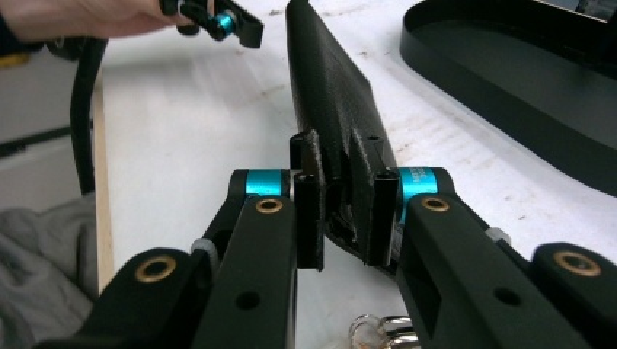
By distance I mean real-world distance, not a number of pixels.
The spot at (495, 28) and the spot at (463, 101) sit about 16.1 centimetres from each other.
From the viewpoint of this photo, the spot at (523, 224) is 18.2 centimetres away.
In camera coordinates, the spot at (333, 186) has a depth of 10.9 centimetres.
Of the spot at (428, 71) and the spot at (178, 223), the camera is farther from the spot at (428, 71).
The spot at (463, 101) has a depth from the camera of 26.1 centimetres.
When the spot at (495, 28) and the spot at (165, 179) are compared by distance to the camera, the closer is the spot at (165, 179).
